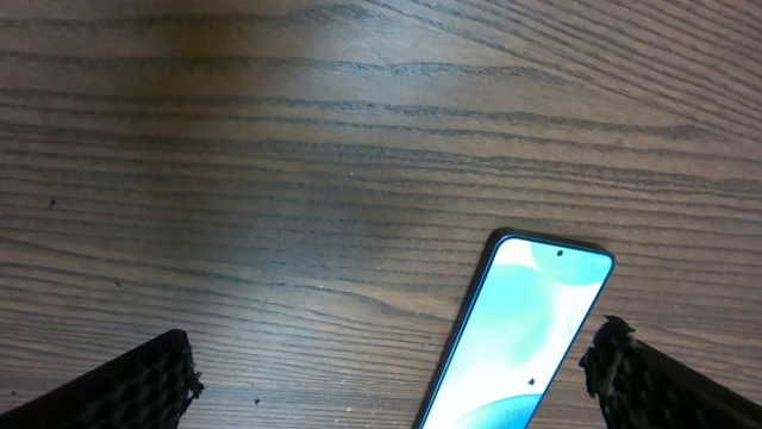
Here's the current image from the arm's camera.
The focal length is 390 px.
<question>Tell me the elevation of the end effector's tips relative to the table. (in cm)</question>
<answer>Approx. 9.1 cm</answer>
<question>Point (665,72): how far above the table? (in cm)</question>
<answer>Approx. 0.0 cm</answer>
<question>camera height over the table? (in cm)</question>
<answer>Approx. 16.3 cm</answer>
